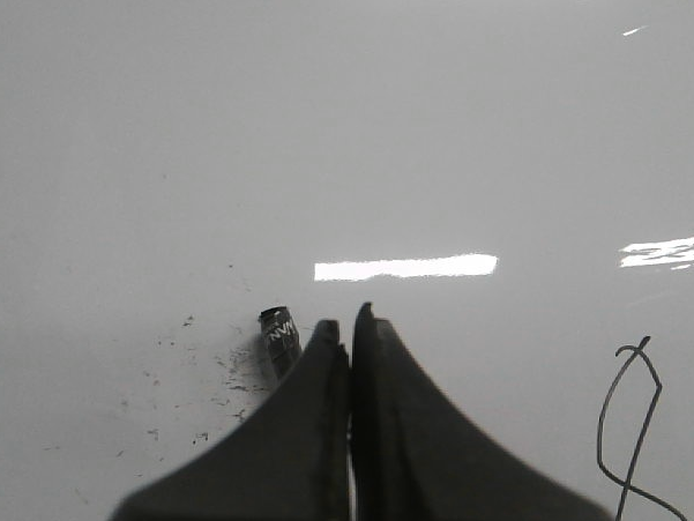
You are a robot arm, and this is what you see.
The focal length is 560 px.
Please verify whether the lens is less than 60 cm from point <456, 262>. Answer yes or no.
Yes.
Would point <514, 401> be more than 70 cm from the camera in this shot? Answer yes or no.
No.
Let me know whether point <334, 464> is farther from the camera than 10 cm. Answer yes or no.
No.
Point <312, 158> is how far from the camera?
36.6 cm from the camera.
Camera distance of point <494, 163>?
Somewhere near 37.8 cm.
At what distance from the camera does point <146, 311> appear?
It's 35.1 cm away.
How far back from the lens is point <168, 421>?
Approximately 34.8 cm.
